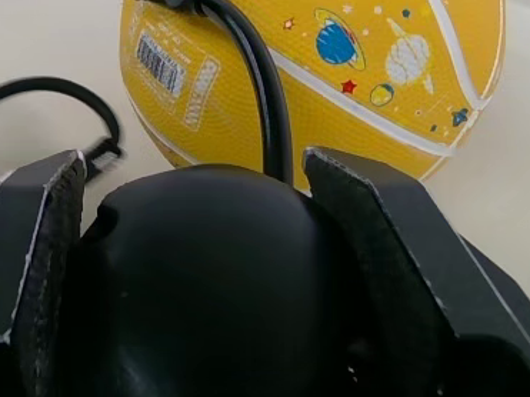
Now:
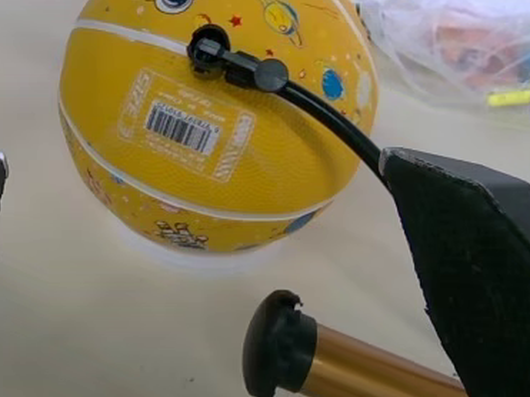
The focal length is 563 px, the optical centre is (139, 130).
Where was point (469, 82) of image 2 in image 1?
out of view
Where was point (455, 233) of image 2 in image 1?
on the gripper
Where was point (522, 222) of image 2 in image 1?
on the gripper
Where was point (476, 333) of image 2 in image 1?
on the gripper
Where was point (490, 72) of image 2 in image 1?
out of view
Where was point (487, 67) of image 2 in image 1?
out of view
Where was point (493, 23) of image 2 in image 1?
out of view
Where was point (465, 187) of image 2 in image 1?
on the gripper
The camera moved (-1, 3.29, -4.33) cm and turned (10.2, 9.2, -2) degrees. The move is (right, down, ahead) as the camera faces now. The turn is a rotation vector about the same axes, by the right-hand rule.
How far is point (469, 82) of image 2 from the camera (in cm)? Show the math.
Same point in image 1: out of view, so can't triangulate
Estimated depth ≈ 50.3 cm
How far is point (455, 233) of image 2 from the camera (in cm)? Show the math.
Same point in image 1: it moves with the camera, so can't triangulate
Estimated depth ≈ 7.9 cm
